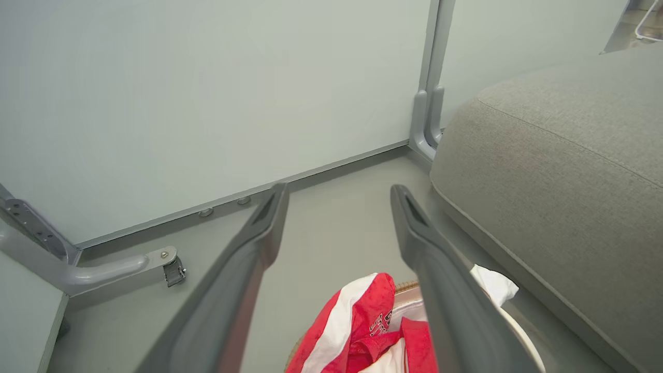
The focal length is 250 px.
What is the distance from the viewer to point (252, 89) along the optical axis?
1.766ft

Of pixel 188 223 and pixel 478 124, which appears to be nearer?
pixel 478 124

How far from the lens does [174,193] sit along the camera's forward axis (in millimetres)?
595

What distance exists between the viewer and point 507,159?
1.330ft

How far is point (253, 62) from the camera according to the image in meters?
0.51

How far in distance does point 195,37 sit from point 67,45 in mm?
195

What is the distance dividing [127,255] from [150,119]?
0.39 metres

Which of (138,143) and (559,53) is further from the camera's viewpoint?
(559,53)

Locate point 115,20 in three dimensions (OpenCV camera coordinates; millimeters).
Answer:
(-348, -255, 384)

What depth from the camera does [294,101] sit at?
593 mm

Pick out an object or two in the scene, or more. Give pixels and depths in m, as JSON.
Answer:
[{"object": "clothing", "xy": [362, 327], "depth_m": 0.351}]

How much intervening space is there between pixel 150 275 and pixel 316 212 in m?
0.43

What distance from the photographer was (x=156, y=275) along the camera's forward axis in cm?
57.8

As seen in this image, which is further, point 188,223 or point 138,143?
point 188,223

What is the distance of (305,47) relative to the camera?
535 mm

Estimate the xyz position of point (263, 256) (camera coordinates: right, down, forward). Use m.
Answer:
(-0.022, 0.025, 0.081)

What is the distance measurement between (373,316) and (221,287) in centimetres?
34.6

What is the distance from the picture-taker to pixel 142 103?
0.47 metres
